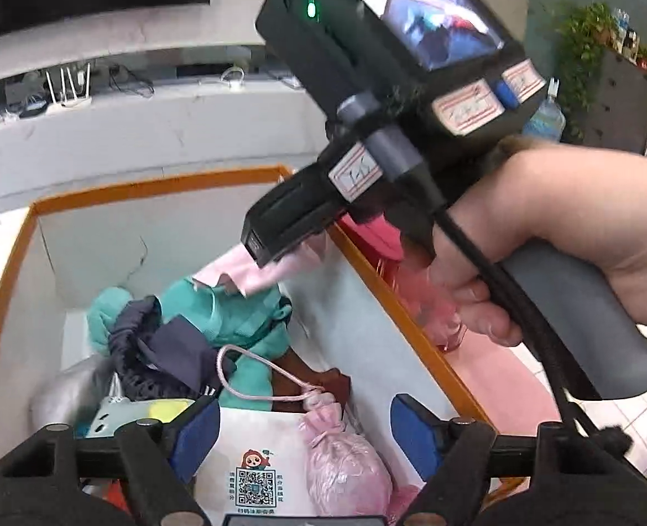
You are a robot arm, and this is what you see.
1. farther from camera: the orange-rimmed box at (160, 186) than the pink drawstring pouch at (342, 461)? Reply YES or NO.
YES
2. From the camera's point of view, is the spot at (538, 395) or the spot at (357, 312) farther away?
spot at (538, 395)
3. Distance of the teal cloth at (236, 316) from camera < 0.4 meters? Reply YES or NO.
YES
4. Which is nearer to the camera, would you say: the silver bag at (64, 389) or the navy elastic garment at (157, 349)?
silver bag
